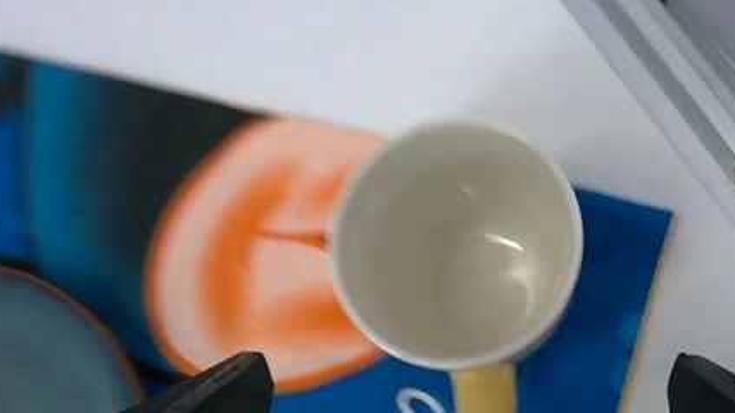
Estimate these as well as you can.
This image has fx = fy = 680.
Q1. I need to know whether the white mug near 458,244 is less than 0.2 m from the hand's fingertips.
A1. Yep

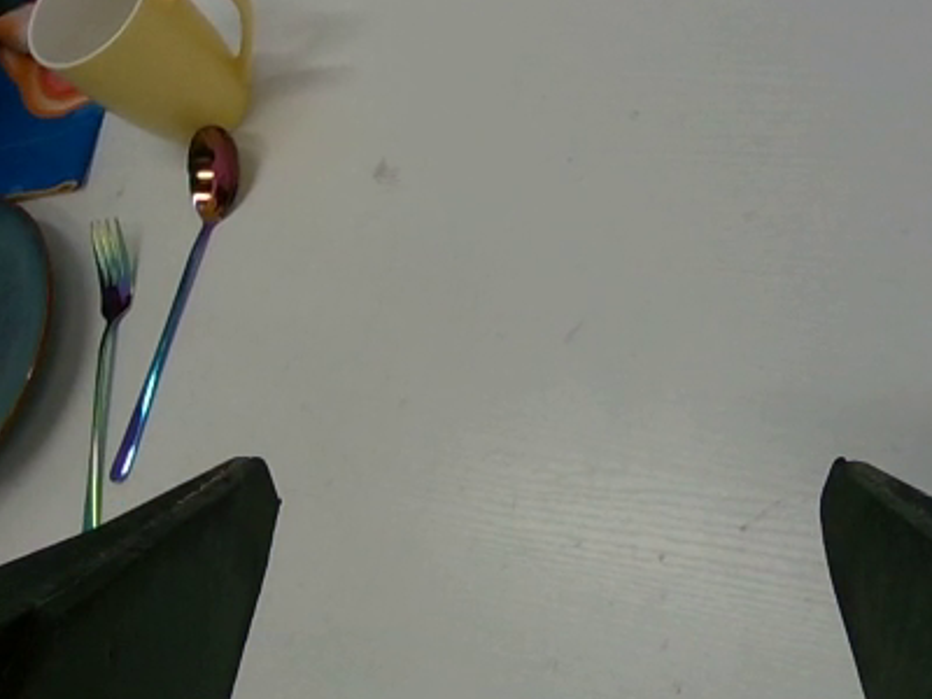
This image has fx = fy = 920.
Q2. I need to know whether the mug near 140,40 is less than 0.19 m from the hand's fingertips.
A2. Nope

